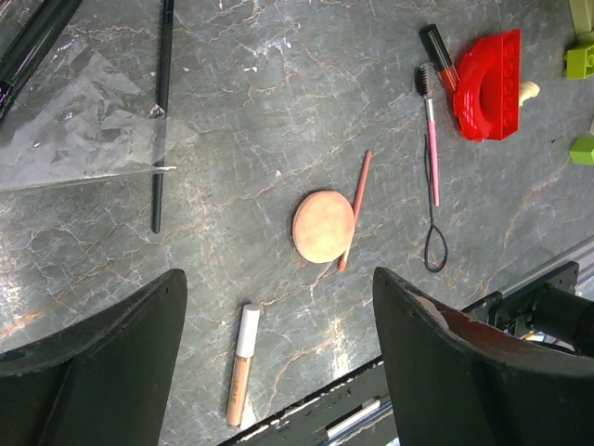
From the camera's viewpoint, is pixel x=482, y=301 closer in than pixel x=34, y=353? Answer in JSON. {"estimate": false}
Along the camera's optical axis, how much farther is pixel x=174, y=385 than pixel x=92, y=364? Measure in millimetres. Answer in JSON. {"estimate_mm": 223}
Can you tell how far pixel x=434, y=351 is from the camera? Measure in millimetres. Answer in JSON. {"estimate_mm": 89}
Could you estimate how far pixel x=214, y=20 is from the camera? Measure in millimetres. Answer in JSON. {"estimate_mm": 248}
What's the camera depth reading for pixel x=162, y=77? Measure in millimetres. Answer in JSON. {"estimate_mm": 237}
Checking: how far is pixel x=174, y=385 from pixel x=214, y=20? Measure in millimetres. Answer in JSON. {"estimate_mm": 255}
